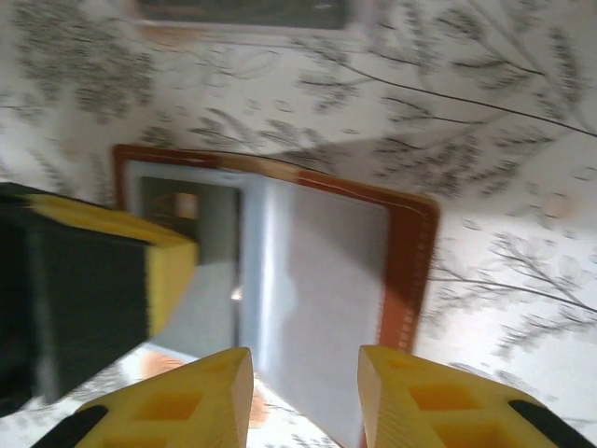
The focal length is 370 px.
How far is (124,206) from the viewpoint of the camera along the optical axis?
183 millimetres

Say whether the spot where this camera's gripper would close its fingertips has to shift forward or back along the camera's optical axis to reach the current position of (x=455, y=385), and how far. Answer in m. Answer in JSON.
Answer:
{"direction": "back", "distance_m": 0.024}

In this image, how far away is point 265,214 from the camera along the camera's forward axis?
16.3 centimetres

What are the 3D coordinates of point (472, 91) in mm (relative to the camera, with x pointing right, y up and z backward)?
(60, 46, -127)

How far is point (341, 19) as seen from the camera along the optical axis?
0.439 feet

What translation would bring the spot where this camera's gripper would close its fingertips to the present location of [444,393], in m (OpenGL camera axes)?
(0.027, 0.002, 0.022)

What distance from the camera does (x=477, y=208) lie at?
0.446 ft

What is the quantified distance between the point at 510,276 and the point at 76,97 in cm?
21.2

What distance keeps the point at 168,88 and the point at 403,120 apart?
0.339 feet

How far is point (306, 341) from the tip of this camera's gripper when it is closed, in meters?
0.082

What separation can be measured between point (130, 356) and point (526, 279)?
20.8cm

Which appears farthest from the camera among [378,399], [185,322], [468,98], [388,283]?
[185,322]

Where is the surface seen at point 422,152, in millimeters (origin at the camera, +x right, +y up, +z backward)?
(45, 27, -137)

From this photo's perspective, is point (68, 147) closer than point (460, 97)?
No

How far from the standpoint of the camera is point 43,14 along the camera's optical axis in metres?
0.172

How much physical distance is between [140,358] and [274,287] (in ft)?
0.336

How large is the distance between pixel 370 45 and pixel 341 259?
0.084 metres

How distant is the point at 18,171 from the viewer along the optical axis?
202 millimetres

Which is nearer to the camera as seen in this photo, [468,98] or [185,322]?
[468,98]

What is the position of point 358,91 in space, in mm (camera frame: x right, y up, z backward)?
(22, 50, -138)

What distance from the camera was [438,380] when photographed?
0.071 m

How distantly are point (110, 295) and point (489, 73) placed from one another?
0.481ft

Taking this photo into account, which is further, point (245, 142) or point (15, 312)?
point (245, 142)

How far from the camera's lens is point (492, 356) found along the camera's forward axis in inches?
5.81

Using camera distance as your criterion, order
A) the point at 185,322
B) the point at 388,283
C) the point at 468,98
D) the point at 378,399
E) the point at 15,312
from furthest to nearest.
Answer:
the point at 185,322 → the point at 388,283 → the point at 468,98 → the point at 15,312 → the point at 378,399

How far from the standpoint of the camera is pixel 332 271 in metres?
0.160

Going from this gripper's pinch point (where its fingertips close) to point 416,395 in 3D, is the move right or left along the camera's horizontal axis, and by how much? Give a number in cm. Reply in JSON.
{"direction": "right", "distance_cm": 2.1}
